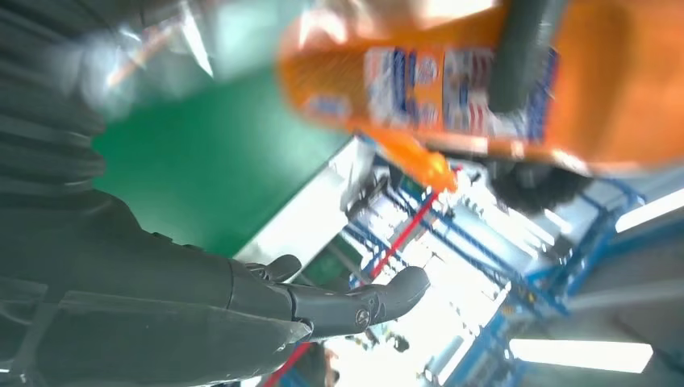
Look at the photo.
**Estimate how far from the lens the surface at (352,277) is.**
Approx. 215.2cm.

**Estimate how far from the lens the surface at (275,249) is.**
Approx. 85.1cm.

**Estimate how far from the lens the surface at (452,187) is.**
Approx. 63.1cm.

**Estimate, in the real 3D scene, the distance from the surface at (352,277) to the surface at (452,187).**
Approx. 161.1cm.

